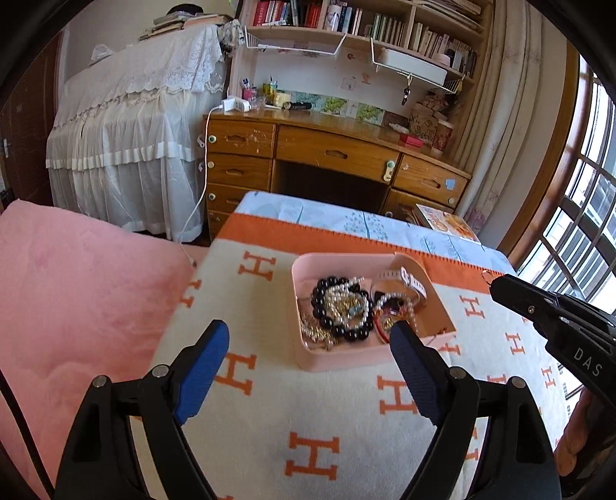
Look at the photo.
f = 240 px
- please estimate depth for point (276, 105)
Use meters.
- roughly 1.042 meters
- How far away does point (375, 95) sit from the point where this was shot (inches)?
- roughly 42.1 inches
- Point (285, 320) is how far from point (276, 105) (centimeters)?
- roughly 118.4 centimeters
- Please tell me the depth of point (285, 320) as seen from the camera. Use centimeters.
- roughly 26.2 centimeters
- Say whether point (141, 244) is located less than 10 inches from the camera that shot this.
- nope
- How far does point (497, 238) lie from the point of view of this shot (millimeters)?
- roughly 764 millimeters
